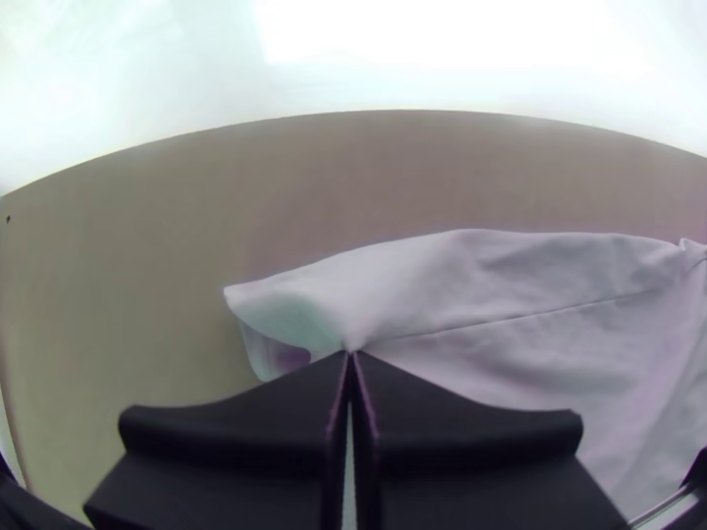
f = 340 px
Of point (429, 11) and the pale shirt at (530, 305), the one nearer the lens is the pale shirt at (530, 305).
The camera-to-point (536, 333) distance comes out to 0.18 meters.
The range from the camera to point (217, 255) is 0.18 meters.
